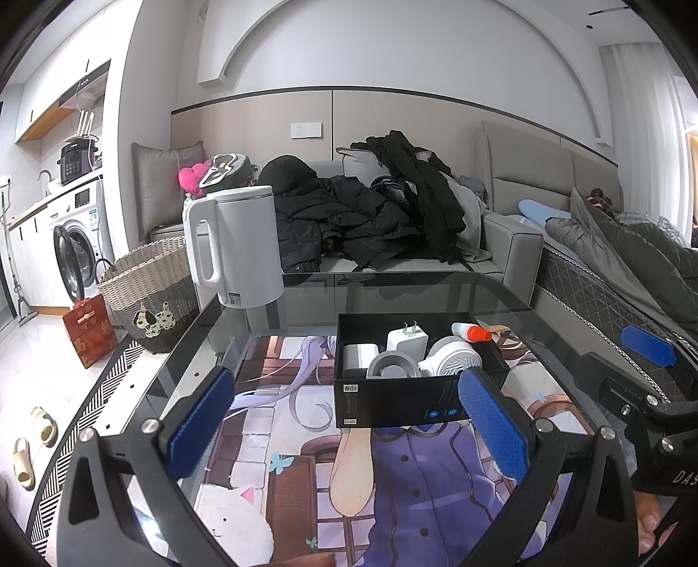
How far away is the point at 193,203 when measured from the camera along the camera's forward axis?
383 millimetres

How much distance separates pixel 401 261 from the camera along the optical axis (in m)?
0.959

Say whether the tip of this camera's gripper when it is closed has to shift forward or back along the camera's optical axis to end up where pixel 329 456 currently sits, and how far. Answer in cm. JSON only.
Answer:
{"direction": "forward", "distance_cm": 9.2}

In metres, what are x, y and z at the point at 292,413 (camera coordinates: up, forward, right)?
(-0.137, 0.272, -0.060)

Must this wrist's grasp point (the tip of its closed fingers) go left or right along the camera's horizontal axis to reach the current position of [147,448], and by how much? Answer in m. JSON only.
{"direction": "left", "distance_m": 0.053}

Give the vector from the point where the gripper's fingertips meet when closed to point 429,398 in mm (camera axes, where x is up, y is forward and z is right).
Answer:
(-70, 104, 80)

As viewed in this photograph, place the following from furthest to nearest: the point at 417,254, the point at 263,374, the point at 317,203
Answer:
the point at 317,203, the point at 417,254, the point at 263,374

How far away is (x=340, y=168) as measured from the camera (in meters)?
1.268

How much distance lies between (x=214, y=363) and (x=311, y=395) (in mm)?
158

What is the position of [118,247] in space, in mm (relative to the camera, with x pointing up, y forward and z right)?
(216, 971, -1150)

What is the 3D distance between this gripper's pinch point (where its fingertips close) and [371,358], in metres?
0.166

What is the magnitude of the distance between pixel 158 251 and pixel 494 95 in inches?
86.39

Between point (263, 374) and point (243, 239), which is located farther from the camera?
point (243, 239)

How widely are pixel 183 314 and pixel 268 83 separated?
1355mm

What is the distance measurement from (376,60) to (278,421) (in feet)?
5.794

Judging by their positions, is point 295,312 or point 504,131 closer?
point 295,312

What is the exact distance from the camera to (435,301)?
532 millimetres

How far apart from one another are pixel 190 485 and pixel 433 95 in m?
1.846

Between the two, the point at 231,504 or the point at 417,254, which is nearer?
the point at 231,504

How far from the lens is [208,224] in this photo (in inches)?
16.79

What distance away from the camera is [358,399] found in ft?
0.765

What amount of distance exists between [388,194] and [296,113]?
81.8cm

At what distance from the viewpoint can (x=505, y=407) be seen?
0.073 metres

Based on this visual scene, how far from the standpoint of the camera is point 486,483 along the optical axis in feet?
0.579

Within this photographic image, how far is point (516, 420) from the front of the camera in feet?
0.215

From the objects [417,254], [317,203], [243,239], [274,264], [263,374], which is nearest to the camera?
[263,374]

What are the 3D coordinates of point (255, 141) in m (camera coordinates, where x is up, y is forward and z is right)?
(0.858, 1.310, -0.527)
